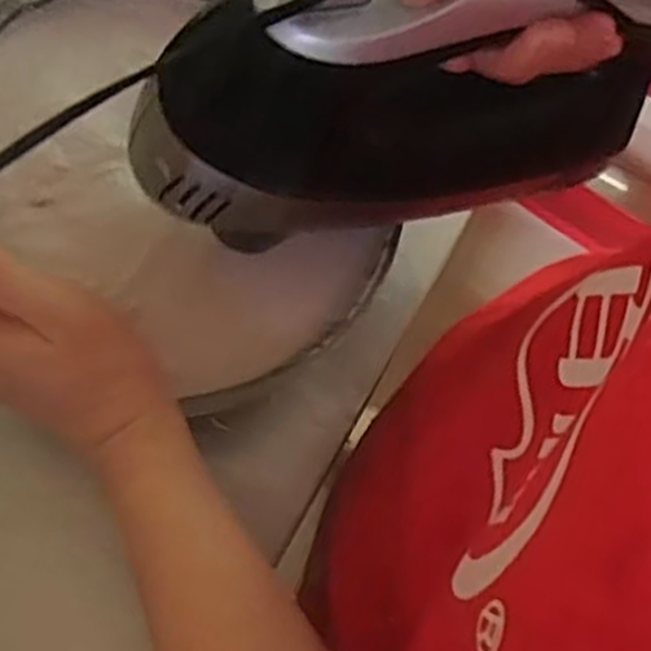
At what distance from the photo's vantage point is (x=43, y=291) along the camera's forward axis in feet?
1.046

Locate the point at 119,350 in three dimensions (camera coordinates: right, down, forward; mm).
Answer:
(-79, 10, 333)

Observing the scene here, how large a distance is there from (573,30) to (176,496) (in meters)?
0.213

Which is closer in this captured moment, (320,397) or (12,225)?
(12,225)

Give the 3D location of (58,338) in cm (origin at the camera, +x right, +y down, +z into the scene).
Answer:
(-9.9, 0.5, 31.9)

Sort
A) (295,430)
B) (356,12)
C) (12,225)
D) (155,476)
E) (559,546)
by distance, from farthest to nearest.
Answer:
(295,430)
(12,225)
(155,476)
(356,12)
(559,546)

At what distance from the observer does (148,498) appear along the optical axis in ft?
1.068

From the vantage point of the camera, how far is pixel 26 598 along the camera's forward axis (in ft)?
1.634

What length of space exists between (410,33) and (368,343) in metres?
0.283

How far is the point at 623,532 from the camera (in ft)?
0.673

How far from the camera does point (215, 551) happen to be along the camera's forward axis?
1.032 feet

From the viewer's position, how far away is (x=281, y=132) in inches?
13.78

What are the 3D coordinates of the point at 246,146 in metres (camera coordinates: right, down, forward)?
(-0.032, -0.070, 0.349)

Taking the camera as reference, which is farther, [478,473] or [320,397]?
[320,397]

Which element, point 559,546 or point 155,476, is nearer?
point 559,546

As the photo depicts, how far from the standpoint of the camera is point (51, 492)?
0.511m

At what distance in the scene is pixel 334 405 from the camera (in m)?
0.548

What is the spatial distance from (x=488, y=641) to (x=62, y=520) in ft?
1.128

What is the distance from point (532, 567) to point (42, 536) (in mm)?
360

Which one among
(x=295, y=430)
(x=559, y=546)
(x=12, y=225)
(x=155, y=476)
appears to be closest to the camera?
(x=559, y=546)

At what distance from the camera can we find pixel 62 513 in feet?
1.678

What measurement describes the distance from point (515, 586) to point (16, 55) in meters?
0.354
